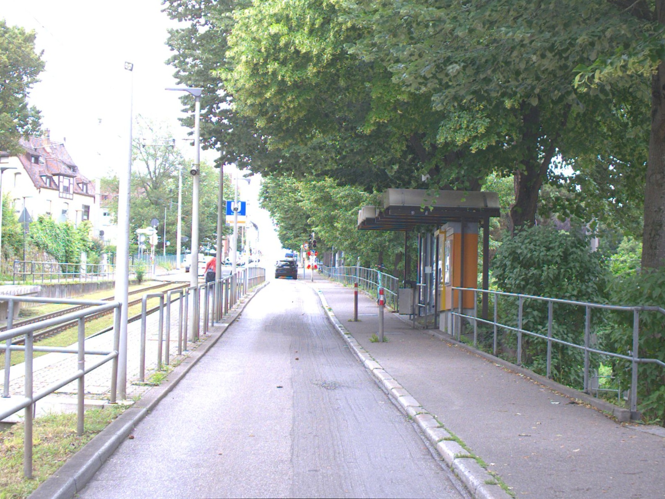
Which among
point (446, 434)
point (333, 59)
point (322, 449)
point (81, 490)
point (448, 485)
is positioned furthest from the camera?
point (333, 59)

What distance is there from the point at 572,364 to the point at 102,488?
40.2 ft

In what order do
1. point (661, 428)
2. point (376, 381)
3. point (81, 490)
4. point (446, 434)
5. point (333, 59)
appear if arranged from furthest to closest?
point (333, 59) > point (376, 381) > point (661, 428) > point (446, 434) > point (81, 490)

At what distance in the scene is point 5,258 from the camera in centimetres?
6138

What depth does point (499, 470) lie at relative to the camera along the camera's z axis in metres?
9.22

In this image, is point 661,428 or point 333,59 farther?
point 333,59

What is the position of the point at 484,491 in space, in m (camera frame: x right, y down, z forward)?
(0.89, 1.41, 8.40)

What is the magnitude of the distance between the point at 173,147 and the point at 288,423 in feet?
96.0

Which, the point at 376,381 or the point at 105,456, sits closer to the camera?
the point at 105,456

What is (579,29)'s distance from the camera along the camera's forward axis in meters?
13.4

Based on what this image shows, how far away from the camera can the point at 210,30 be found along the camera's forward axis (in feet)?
98.1

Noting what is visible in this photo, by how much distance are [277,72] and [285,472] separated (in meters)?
14.0

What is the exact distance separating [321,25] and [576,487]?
14.7 m

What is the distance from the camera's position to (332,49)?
2207 cm

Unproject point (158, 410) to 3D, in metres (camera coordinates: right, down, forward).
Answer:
(-1.56, 1.43, 12.69)

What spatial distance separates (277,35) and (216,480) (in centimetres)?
1443

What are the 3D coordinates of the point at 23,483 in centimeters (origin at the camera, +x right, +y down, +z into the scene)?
(-189, 142, 870)

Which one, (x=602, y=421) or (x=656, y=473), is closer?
(x=656, y=473)

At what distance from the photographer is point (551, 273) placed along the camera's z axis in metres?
20.3

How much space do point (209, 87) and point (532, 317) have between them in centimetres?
1141

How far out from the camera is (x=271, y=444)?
35.5 feet

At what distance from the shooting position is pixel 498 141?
69.3ft

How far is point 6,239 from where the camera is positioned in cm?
6213
